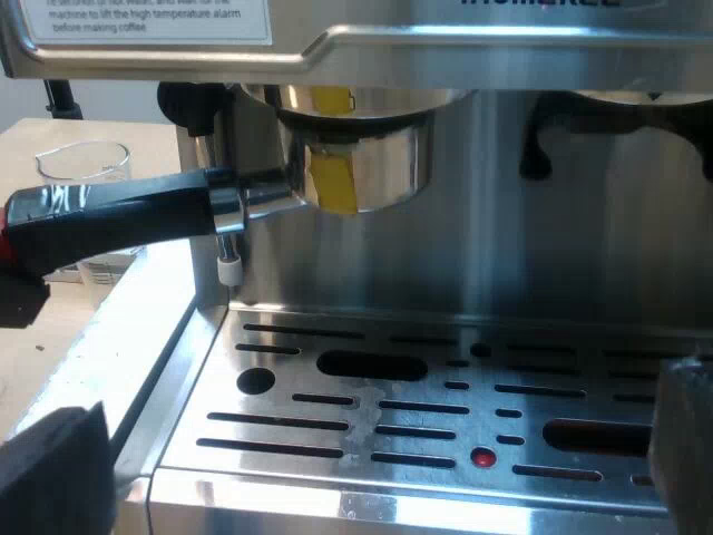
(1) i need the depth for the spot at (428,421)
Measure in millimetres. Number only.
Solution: 312
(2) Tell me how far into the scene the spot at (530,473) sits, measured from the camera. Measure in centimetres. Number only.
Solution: 29.2
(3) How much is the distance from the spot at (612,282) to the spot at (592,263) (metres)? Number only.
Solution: 0.016
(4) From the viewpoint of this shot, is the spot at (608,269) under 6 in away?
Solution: no
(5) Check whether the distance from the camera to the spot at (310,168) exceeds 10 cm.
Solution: yes
